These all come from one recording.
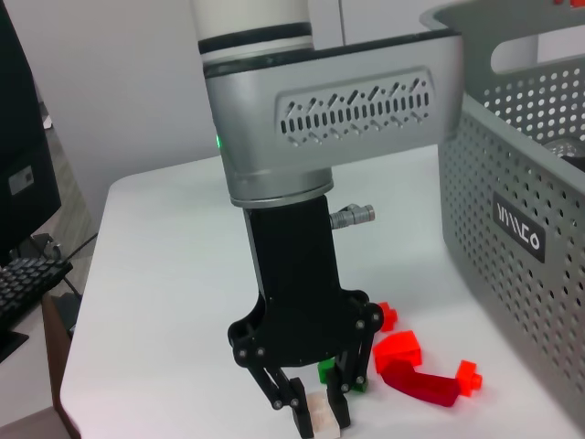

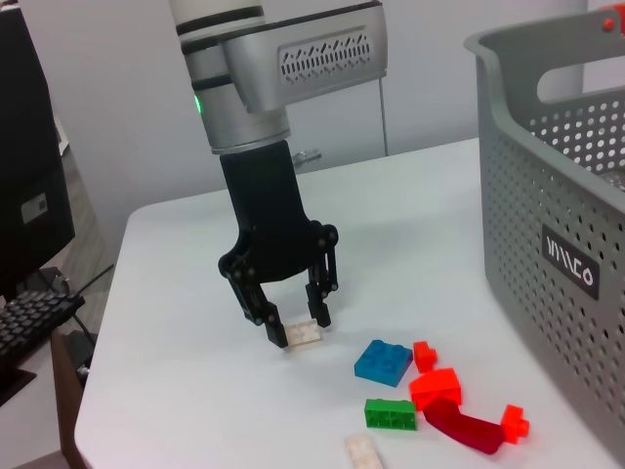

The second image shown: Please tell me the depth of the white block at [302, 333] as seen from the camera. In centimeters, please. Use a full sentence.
The camera is separated from the white block at [302, 333] by 46.3 cm.
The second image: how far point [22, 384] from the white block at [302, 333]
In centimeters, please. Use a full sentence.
The actual distance between point [22, 384] and the white block at [302, 333] is close to 51.9 cm.
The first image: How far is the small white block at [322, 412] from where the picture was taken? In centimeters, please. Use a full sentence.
Looking through the camera, the small white block at [322, 412] is about 34.4 cm away.
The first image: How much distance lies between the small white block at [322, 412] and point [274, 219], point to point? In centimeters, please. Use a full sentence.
The 3D distance between the small white block at [322, 412] and point [274, 219] comes to 14.4 cm.
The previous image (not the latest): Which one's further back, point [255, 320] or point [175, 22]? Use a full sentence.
Between point [255, 320] and point [175, 22], the greater distance from the camera belongs to point [175, 22].
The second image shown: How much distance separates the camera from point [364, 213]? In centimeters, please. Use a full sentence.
Seen from the camera, point [364, 213] lies at a depth of 63.6 cm.
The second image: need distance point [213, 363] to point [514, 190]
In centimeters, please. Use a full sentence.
The distance of point [213, 363] from point [514, 190] is about 25.3 cm.
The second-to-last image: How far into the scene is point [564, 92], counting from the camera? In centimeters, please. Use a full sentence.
Seen from the camera, point [564, 92] lies at a depth of 47.5 cm.
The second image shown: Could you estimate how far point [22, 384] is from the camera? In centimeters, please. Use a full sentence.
Point [22, 384] is at a depth of 79.4 cm.
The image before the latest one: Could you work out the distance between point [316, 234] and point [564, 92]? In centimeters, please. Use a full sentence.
The straight-line distance between point [316, 234] and point [564, 92] is 31.8 cm.
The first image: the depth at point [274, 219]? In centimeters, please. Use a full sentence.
The camera sees point [274, 219] at a depth of 26.7 cm.
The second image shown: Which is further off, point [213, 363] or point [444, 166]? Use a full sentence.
Comparing point [213, 363] with point [444, 166], the object at greater depth is point [444, 166].
